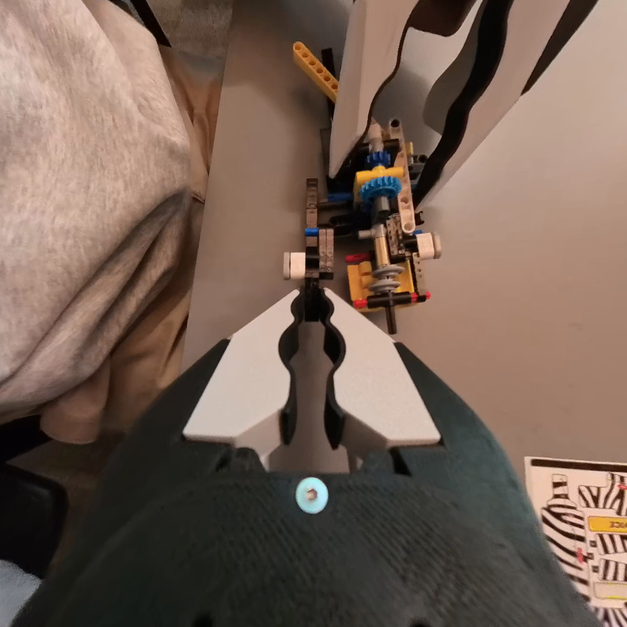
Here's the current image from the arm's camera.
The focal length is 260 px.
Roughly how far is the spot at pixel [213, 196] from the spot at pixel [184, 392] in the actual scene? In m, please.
About 0.177 meters apart.
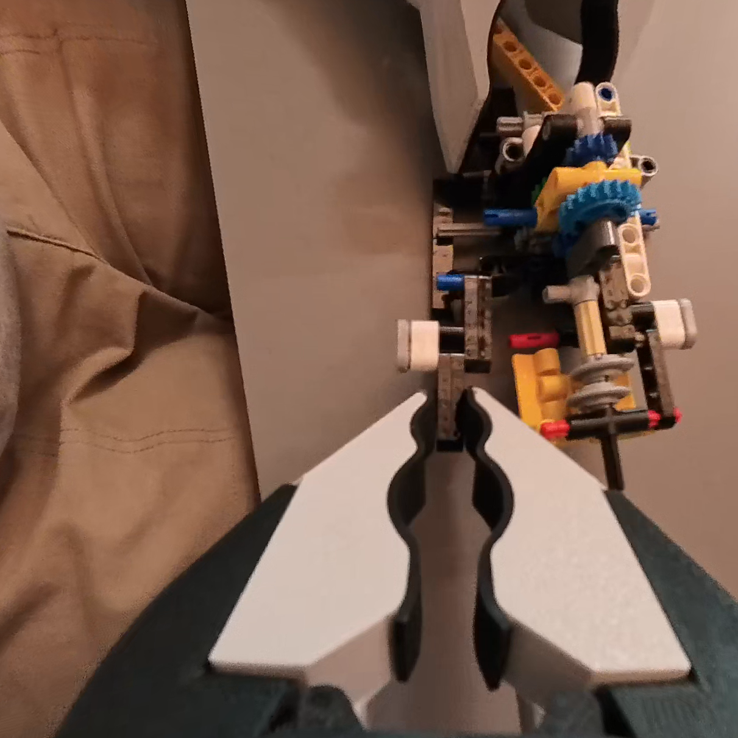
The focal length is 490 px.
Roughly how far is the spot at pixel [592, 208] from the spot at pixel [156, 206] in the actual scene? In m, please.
About 0.214 meters apart.
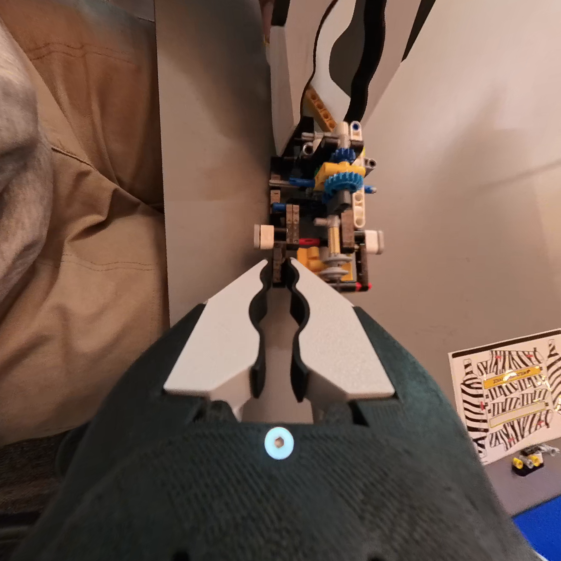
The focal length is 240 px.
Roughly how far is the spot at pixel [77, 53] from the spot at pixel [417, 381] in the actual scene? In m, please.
About 0.318 meters apart.
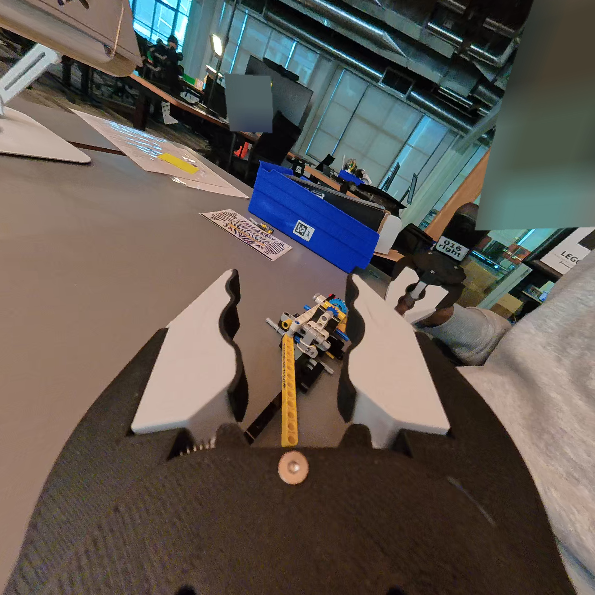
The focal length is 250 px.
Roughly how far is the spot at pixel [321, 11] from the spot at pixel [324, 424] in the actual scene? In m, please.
About 6.256 meters apart.
